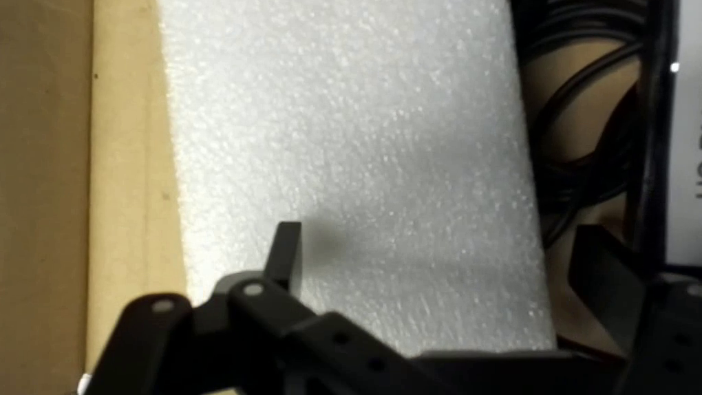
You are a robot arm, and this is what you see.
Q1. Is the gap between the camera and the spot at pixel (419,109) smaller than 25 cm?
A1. Yep

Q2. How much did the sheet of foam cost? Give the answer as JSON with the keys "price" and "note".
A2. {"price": null, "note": "The photo doesn't show what it cost, so I can't tell."}

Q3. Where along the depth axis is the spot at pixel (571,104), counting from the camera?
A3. Approximately 18.5 cm

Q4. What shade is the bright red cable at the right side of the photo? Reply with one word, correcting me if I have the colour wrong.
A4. Black

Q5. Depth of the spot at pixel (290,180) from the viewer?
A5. Approximately 16.1 cm

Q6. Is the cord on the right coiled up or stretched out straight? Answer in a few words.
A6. Coiled up in loops

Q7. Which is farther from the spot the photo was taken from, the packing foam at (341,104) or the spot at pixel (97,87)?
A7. The spot at pixel (97,87)

